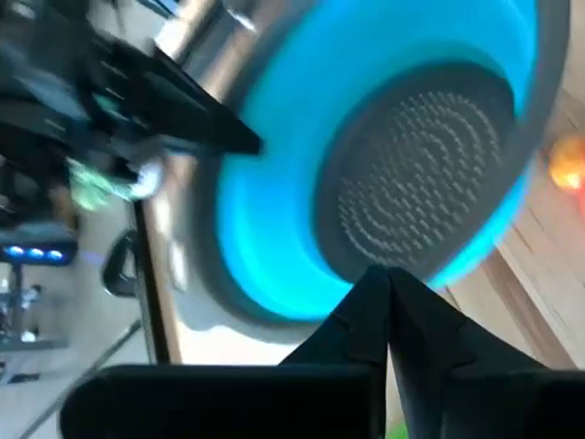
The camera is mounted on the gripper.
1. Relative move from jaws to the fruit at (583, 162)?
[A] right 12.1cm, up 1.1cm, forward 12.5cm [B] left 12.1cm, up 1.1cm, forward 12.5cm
[A]
